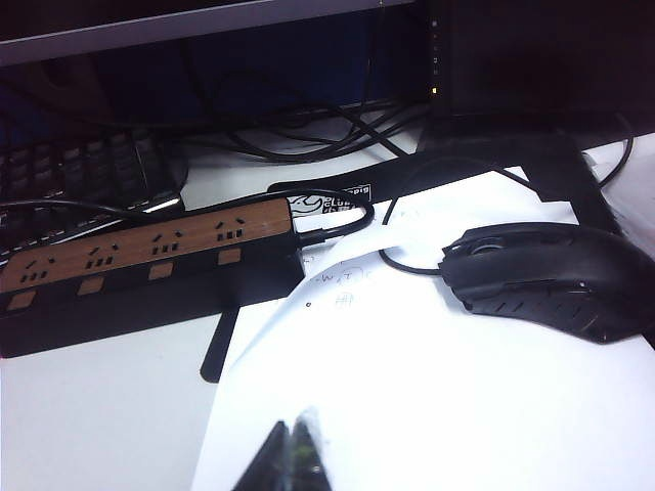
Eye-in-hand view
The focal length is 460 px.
**What depth would a depth sensor at the camera report for the surface at 307,35 (centimeters)? Answer in JSON.**
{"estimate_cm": 48.9}

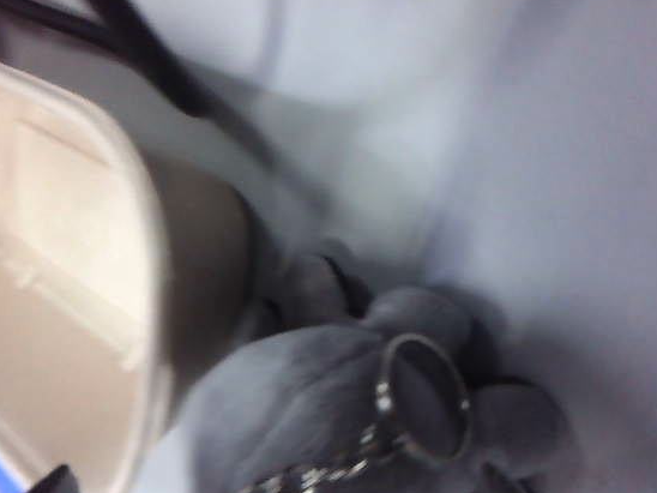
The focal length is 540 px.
**What depth would a depth sensor at the camera report for the surface at 638,140 (centimeters)? Answer in JSON.**
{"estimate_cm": 10.5}

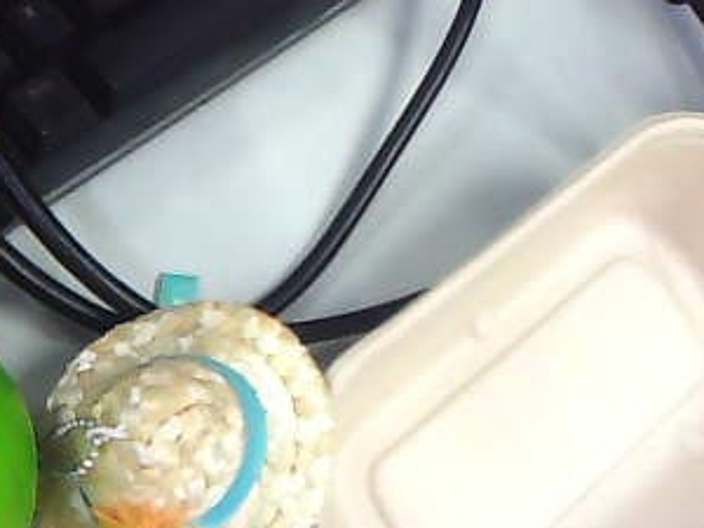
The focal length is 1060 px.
**What depth would a depth sensor at the camera report for the surface at 113,493 (centimeters)? Answer in JSON.**
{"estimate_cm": 23.5}

